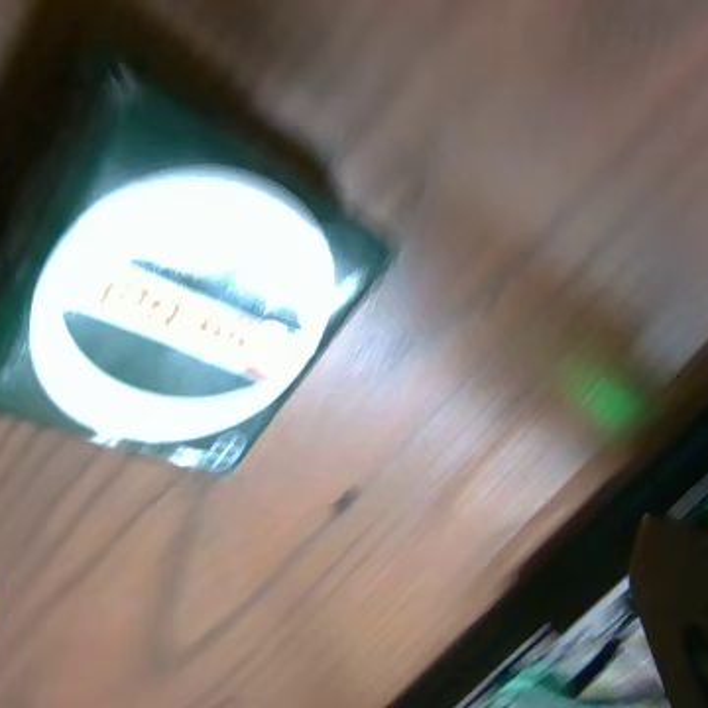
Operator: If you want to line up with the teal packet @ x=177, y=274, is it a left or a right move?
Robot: left
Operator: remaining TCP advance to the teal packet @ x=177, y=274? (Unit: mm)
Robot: ~34 mm
